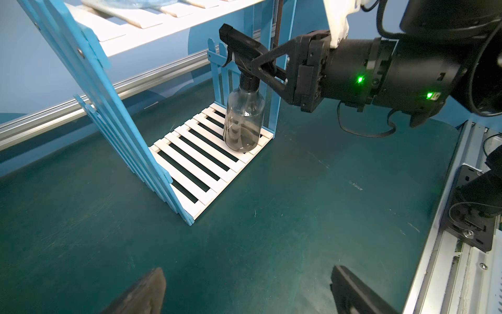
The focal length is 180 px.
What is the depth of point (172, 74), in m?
0.51
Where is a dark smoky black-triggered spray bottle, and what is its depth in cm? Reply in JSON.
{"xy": [245, 122], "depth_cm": 33.1}
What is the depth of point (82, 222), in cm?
31.1
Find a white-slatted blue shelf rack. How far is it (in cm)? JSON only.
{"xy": [119, 127], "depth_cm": 17.3}
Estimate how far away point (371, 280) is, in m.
0.27
